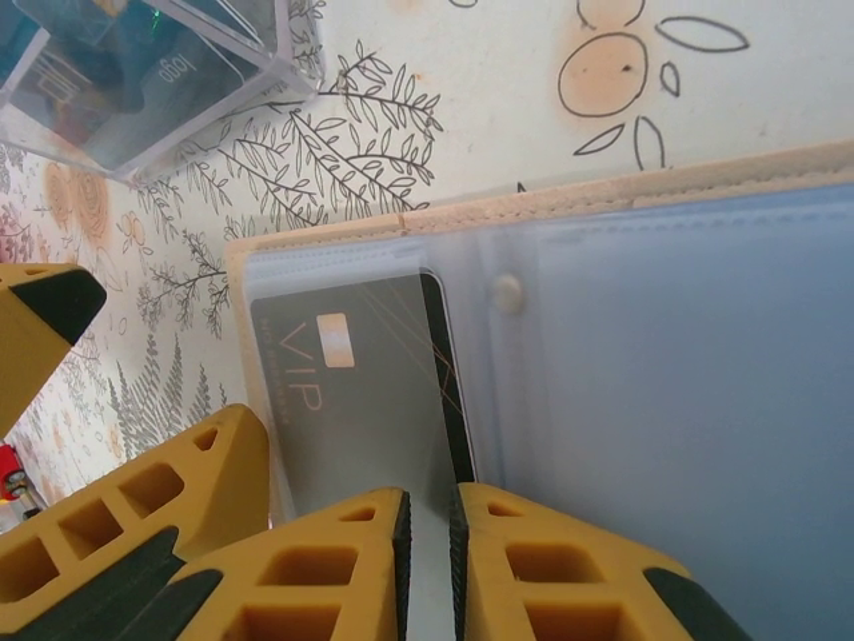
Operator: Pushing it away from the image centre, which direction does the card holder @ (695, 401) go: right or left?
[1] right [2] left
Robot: 1
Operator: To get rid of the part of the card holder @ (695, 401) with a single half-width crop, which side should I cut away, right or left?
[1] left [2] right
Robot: 2
